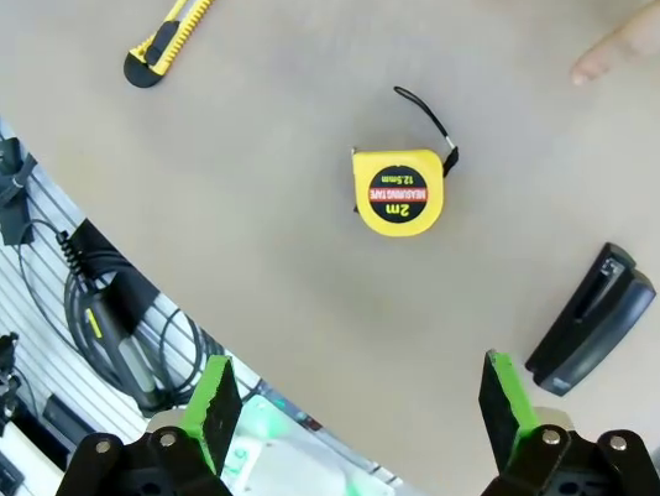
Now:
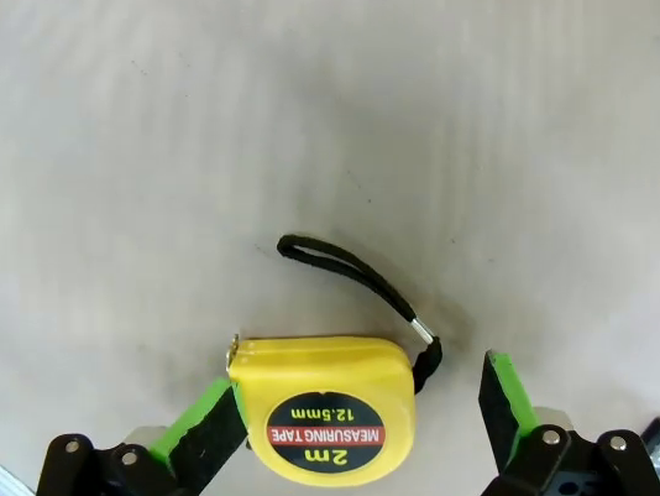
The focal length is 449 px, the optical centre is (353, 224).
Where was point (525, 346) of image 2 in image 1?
[503, 167]
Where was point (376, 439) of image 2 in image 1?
[423, 197]
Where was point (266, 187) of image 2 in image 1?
[380, 74]
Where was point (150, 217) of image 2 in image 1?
[321, 85]
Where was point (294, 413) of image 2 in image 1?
[383, 179]
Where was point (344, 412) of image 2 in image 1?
[408, 178]
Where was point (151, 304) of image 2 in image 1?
[313, 131]
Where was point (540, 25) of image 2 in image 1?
[501, 11]
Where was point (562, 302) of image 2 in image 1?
[521, 143]
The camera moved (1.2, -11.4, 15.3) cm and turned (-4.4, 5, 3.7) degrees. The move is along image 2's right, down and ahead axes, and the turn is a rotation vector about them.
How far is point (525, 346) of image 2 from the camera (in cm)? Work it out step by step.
In image 1: (503, 167)
Lens distortion: too large to triangulate
Depth by eye ≈ 15.3 cm
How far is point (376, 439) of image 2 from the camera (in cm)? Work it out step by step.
In image 1: (423, 197)
Lens distortion: too large to triangulate
Depth by eye ≈ 13.9 cm
